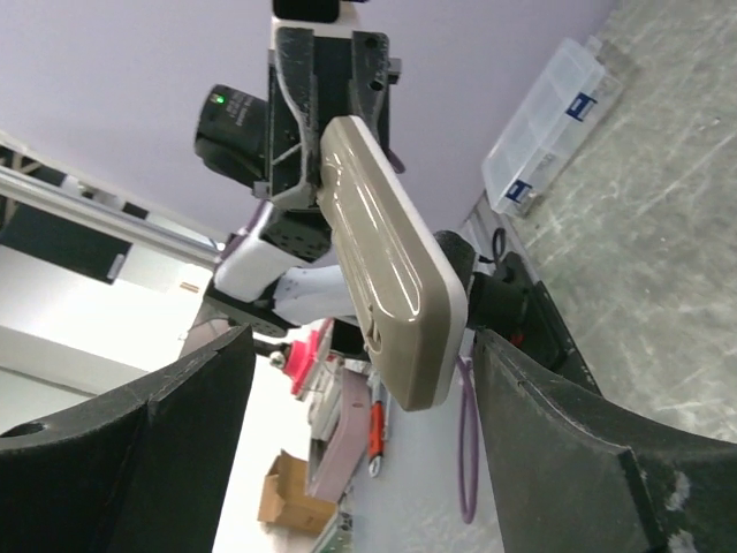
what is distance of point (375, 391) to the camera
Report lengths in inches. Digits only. 34.8
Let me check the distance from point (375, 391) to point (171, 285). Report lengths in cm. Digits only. 336.9
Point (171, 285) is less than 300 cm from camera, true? no
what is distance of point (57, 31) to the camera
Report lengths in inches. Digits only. 28.4
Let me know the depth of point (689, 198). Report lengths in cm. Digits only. 38.6
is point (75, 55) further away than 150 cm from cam no
